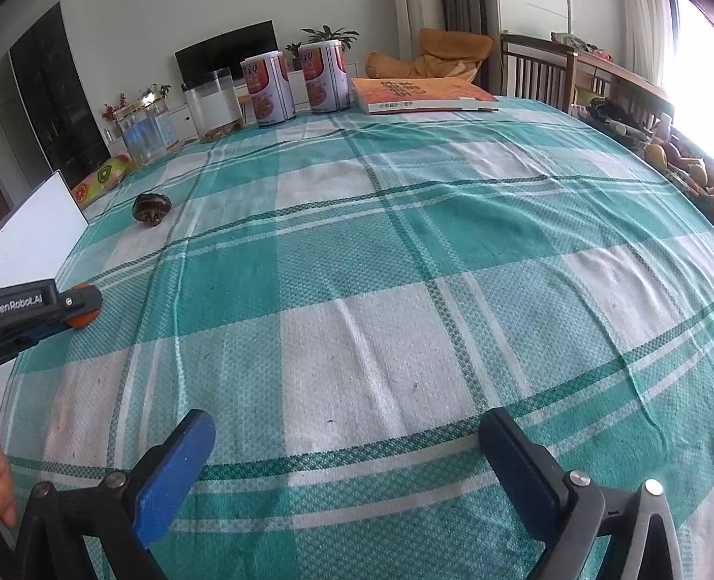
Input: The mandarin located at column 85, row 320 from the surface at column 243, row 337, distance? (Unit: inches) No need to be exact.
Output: 6 in
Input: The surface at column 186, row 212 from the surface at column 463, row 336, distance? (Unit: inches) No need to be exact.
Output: 10 in
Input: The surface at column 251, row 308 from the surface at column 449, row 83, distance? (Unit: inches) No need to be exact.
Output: 20 in
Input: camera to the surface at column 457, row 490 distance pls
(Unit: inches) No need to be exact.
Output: 4 in
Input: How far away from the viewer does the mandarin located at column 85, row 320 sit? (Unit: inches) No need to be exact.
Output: 6 in
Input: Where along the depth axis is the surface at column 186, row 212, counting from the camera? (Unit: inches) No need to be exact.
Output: 10 in
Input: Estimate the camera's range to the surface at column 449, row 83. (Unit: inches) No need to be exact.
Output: 17 in
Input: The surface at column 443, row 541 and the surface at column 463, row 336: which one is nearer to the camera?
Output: The surface at column 443, row 541
